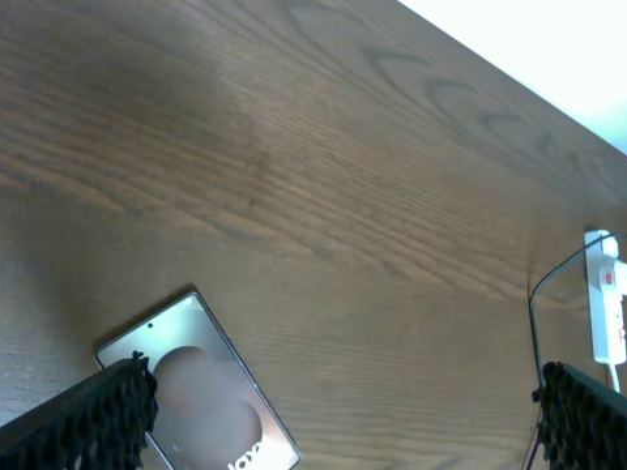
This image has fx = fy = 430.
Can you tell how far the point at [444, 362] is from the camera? Roughly 454 mm.
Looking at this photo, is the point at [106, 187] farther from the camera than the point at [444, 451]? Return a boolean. false
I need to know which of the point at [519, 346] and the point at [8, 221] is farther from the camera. The farther one is the point at [519, 346].
